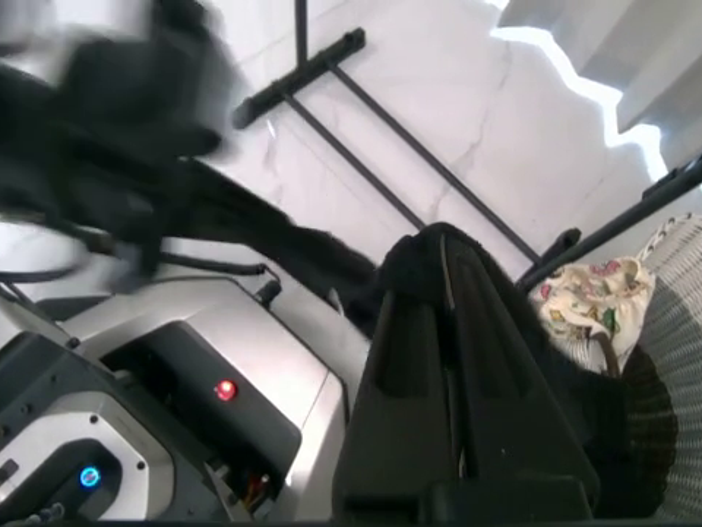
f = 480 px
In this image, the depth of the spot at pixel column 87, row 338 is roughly 684 mm.
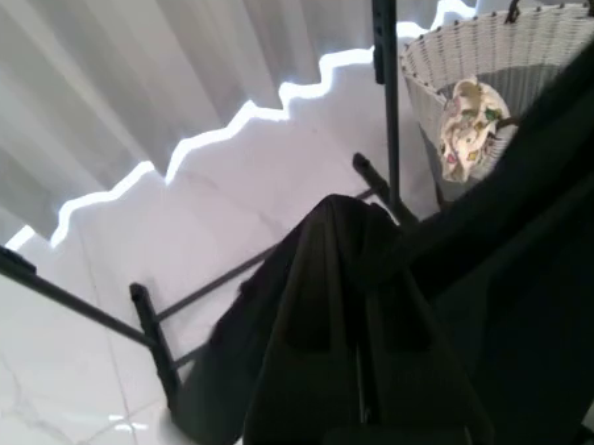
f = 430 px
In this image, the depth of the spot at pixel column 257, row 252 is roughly 1182 mm.
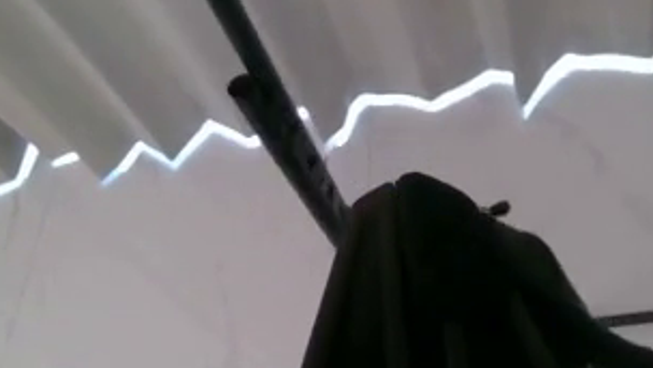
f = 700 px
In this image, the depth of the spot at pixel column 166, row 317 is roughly 1349 mm.
